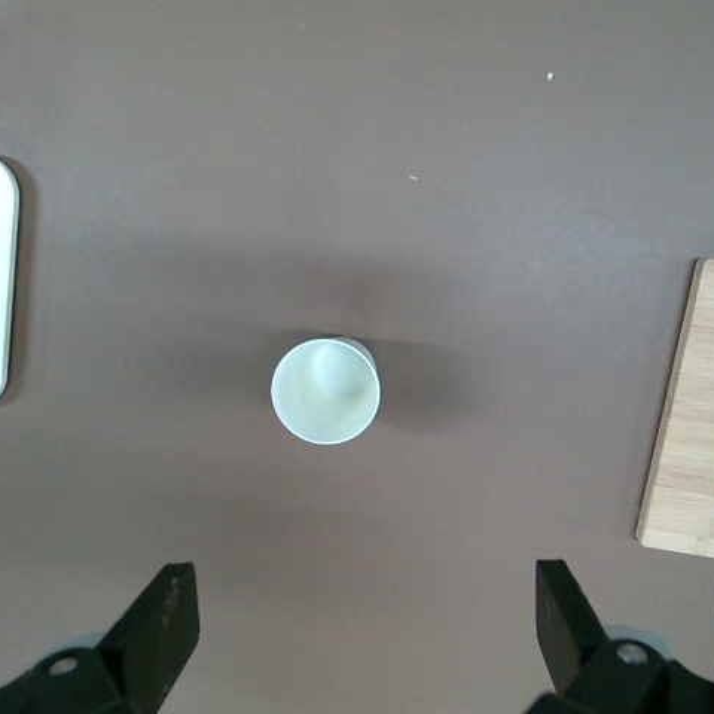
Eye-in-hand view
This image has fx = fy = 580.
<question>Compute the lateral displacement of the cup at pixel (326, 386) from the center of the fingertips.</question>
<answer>Left 5.1cm.</answer>
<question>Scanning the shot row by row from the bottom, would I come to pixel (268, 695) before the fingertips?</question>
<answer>Yes.</answer>
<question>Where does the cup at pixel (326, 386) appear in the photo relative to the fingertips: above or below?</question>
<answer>Above.</answer>
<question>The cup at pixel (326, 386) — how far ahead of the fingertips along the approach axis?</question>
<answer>Approximately 32.5cm.</answer>
